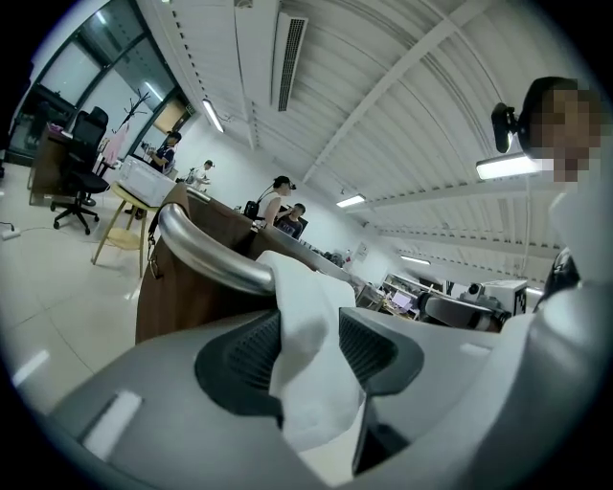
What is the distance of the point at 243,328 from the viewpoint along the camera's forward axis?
0.198 feet

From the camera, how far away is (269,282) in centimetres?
10.5

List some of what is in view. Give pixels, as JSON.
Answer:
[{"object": "rail", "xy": [206, 251]}, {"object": "cloth", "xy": [315, 384]}]

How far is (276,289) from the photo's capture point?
10.4 cm
